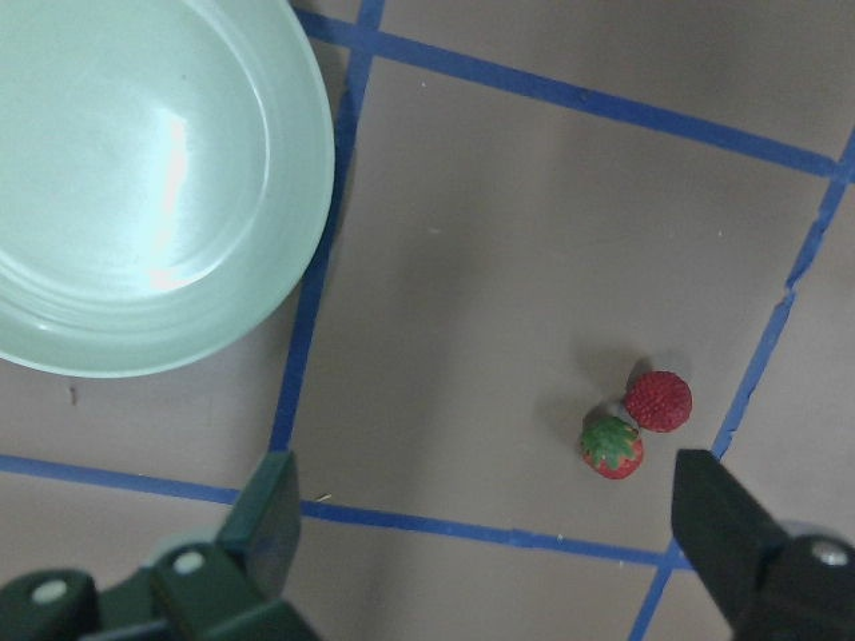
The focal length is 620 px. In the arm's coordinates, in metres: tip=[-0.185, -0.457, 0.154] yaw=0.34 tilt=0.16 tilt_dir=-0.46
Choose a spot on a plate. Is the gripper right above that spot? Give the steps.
Plate: pixel (167, 130)
Where the gripper would land: (432, 300)
Error right in the image ≈ -0.110 m
Error up in the image ≈ 0.082 m
Image right, in the arm's axes = (cos(yaw), sin(yaw)) = (cos(0.34), sin(0.34)) = (0.943, 0.333)
Image up, in the arm's axes = (-sin(yaw), cos(yaw)) = (-0.333, 0.943)
Move = error right × image right + error up × image up = -0.110 × (0.943, 0.333) + 0.082 × (-0.333, 0.943) = (-0.131, 0.041) m
New position = tip + move = (-0.185, -0.457) + (-0.131, 0.041) = (-0.316, -0.416) m
Distance to move = √((-0.131)² + 0.041²) = 0.137 m
Lined up (within 0.02 m)? 0.137 ≥ 0.02, so no
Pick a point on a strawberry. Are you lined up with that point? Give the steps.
Strawberry: pixel (612, 448)
Where the gripper would land: (432, 300)
Error right in the image ≈ 0.085 m
Error up in the image ≈ -0.074 m
Image right, in the arm's axes = (cos(yaw), sin(yaw)) = (cos(0.34), sin(0.34)) = (0.943, 0.333)
Image up, in the arm's axes = (-sin(yaw), cos(yaw)) = (-0.333, 0.943)
Move = error right × image right + error up × image up = 0.085 × (0.943, 0.333) + (-0.074) × (-0.333, 0.943) = (0.105, -0.041) m
New position = tip + move = (-0.185, -0.457) + (0.105, -0.041) = (-0.080, -0.498) m
Distance to move = √(0.105² + (-0.041)²) = 0.113 m
Lined up (within 0.02 m)? 0.113 ≥ 0.02, so no
